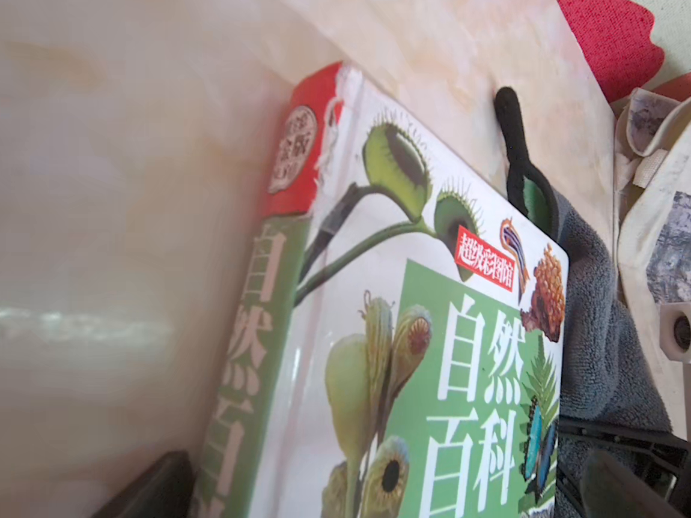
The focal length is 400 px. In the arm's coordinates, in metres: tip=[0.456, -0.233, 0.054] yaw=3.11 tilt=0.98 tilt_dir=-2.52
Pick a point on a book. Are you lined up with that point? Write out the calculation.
Book: at (377, 455)
Where the gripper would land if it went straight down: (360, 456)
Gap right in the picture ≈ 0.006 m
Gap up in the picture ≈ -0.003 m
Picture right, in the arm's axes = (cos(yaw), sin(yaw)) = (cos(3.11), sin(3.11)) = (-1.000, 0.032)
Picture up, in the arm's axes = (-sin(yaw), cos(yaw)) = (-0.032, -1.000)
Move = gap right × picture right + gap up × picture up = 0.006 × (-1.000, 0.032) + (-0.003) × (-0.032, -1.000) = (-0.006, 0.003) m
Target = tip + move = (0.456, -0.233) + (-0.006, 0.003) = (0.450, -0.230) m
Distance to move = √((-0.006)² + 0.003²) = 0.007 m
Lined up (within 0.02 m)? 0.007 < 0.02, so yes
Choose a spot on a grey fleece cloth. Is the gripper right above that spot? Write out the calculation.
Grey fleece cloth: at (605, 391)
Where the gripper would land if it went straight down: (360, 456)
Gap right in the picture ≈ 0.164 m
Gap up in the picture ≈ -0.018 m (as if seen from straight overhead; perspective puts the point's pixel above the landing spot)
Picture right, in the arm's axes = (cos(yaw), sin(yaw)) = (cos(3.11), sin(3.11)) = (-1.000, 0.032)
Picture up, in the arm's axes = (-sin(yaw), cos(yaw)) = (-0.032, -1.000)
Move = gap right × picture right + gap up × picture up = 0.164 × (-1.000, 0.032) + (-0.018) × (-0.032, -1.000) = (-0.163, 0.023) m
Target = tip + move = (0.456, -0.233) + (-0.163, 0.023) = (0.293, -0.210) m
Distance to move = √((-0.163)² + 0.023²) = 0.165 m
Lined up (within 0.02 m)? 0.165 ≥ 0.02, so no
